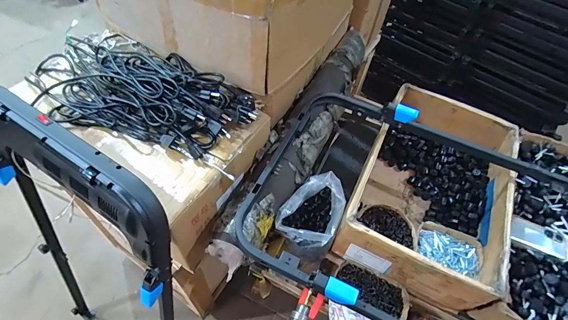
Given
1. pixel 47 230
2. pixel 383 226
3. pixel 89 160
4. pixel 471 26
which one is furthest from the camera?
pixel 471 26

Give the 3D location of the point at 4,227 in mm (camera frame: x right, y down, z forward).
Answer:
(-1376, 330, 1610)

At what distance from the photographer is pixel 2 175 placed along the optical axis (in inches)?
30.58

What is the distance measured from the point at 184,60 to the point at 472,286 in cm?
82.3

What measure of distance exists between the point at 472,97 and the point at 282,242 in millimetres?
1282

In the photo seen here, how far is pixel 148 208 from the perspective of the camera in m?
0.534

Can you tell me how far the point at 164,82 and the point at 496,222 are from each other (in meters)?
0.853

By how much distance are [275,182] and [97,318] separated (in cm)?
112.2

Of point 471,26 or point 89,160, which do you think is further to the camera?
point 471,26

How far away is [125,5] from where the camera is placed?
82.5 cm

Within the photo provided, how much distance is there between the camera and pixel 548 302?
756mm

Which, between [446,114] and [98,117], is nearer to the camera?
[98,117]

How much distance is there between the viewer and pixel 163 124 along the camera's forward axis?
692 millimetres

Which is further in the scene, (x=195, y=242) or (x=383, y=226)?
(x=383, y=226)

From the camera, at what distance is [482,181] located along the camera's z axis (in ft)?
3.145

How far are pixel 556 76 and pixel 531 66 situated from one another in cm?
10.1

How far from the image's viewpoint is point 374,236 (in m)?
0.711

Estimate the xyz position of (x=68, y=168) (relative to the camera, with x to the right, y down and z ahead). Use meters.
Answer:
(-0.363, 0.014, 0.551)

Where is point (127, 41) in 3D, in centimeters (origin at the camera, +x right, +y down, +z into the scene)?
(-41.9, -31.6, 87.4)

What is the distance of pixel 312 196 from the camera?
81.9 centimetres

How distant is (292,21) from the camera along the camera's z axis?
2.274ft

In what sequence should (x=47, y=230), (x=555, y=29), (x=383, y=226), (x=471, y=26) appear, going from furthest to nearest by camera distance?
(x=471, y=26) → (x=555, y=29) → (x=47, y=230) → (x=383, y=226)

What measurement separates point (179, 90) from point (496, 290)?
2.542 feet
